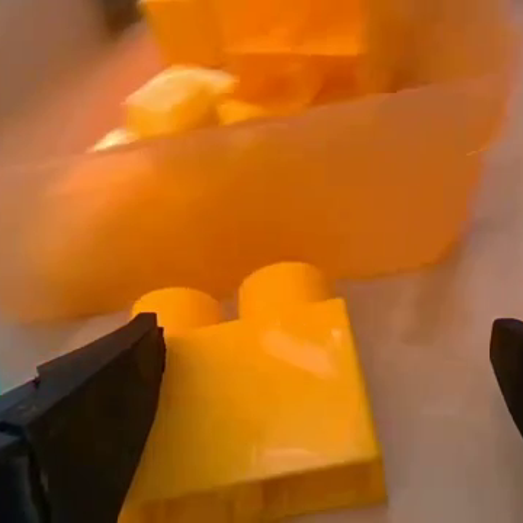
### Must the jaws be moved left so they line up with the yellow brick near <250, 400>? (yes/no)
Yes

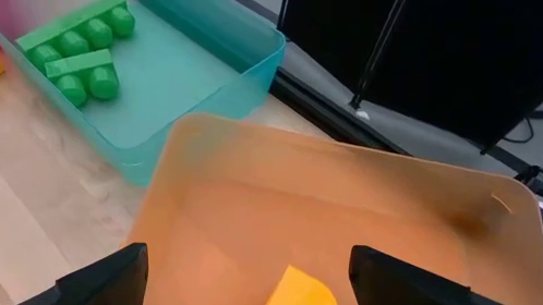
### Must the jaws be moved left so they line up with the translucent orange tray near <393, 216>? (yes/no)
No

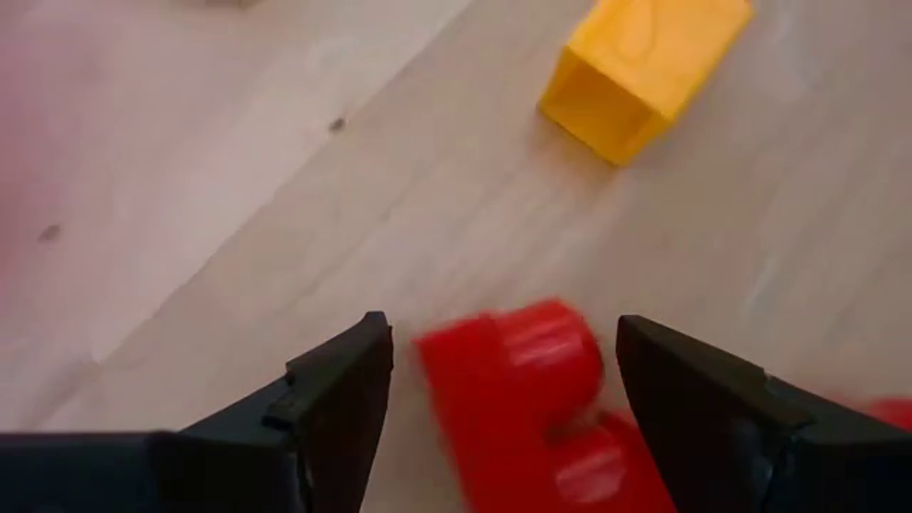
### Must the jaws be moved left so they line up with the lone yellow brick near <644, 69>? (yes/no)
No

